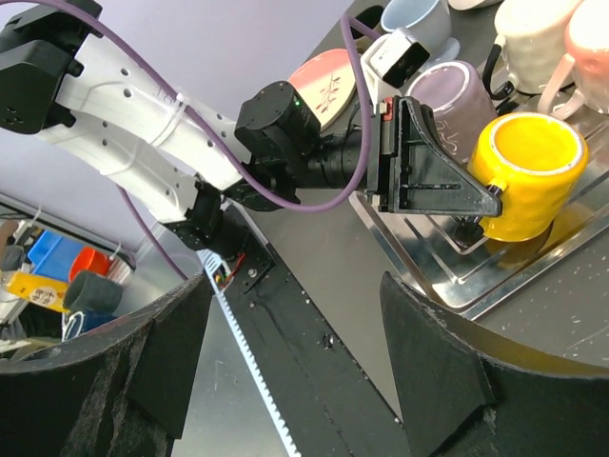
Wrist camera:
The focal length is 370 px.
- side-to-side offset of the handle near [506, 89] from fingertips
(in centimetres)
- right 24.3 centimetres
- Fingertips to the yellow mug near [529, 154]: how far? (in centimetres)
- ~26.6 centimetres
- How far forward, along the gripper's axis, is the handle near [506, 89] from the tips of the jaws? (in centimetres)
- ~32.6 centimetres
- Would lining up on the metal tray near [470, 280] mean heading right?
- yes
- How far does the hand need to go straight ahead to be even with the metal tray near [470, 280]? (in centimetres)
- ~12.5 centimetres
